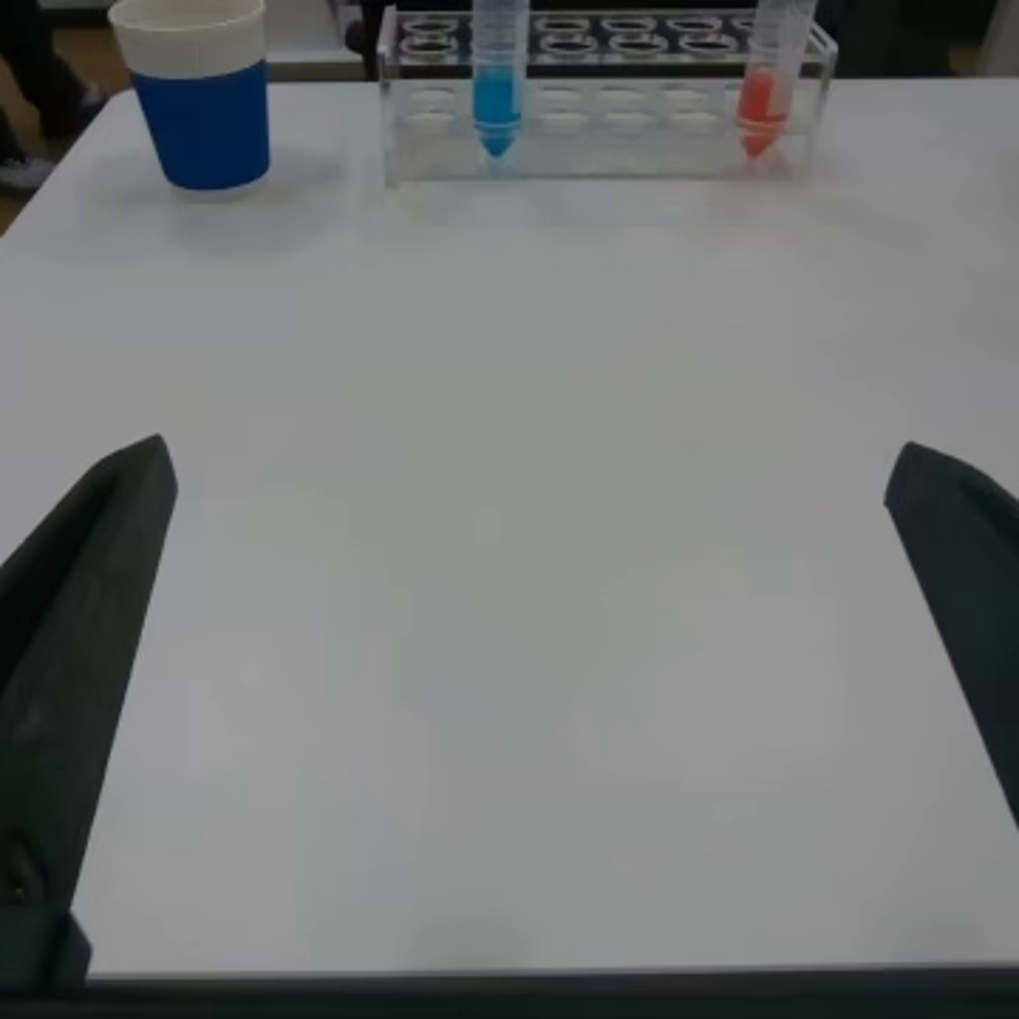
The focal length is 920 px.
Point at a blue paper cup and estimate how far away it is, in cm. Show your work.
Location: (188, 41)
Edge pixels: (139, 100), (267, 95)
Span in pixels = √((267 − 139)² + (100 − 95)²) = 128 px
Actual span ≈ 6.4 cm
Distance from the camera = focal length × actual span / span in pixels = 920 × 6.4 / 128 = 46.0 cm
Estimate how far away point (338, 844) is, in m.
0.234
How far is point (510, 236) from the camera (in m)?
0.468
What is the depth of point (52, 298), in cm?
42.6
